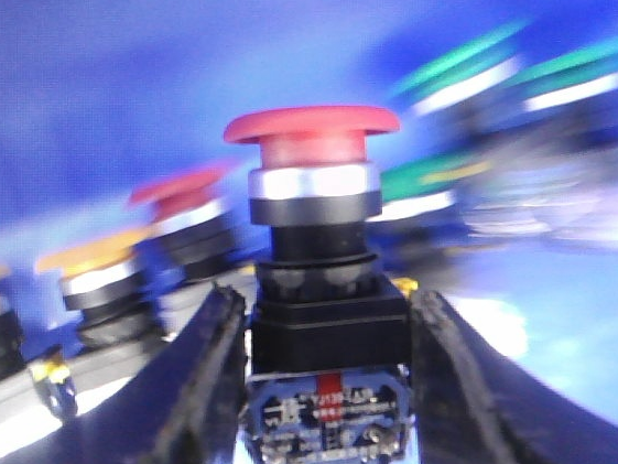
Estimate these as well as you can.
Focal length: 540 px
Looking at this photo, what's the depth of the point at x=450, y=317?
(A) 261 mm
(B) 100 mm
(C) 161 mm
(B)

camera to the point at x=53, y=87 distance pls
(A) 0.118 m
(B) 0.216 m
(B)

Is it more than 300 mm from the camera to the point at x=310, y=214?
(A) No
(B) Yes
(A)

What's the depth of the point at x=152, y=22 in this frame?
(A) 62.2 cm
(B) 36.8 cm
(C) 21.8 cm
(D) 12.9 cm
(C)

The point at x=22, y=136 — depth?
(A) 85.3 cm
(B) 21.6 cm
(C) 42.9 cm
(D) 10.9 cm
(B)

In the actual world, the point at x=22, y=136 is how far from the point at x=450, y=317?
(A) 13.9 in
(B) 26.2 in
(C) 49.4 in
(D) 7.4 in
(D)

